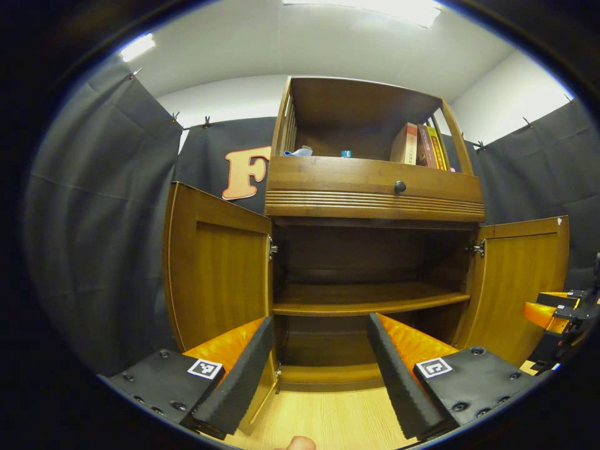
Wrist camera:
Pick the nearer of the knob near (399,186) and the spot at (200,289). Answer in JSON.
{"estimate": "spot at (200,289)"}
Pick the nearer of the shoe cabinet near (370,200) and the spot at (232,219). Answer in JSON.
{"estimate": "spot at (232,219)"}
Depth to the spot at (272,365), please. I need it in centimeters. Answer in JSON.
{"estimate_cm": 38.5}
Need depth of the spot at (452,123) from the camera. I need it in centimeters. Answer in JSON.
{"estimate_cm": 48.1}
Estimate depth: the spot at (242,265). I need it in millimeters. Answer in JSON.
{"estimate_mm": 295}
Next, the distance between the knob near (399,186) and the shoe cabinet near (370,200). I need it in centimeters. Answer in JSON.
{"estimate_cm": 7.6}
